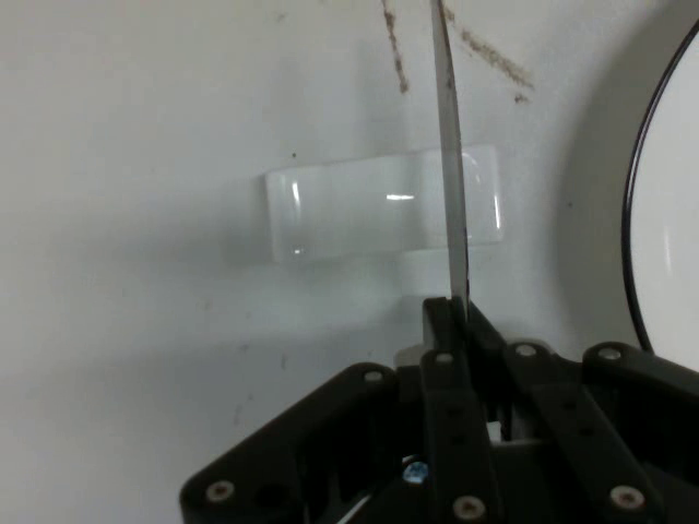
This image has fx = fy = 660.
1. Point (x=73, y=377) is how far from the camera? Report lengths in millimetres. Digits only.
223
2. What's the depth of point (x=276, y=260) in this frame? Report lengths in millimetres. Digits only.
200
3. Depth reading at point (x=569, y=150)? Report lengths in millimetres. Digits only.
200
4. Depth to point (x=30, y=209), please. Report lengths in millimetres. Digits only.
223
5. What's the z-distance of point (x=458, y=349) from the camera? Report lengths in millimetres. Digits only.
160
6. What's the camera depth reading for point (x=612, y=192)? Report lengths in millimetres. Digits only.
199
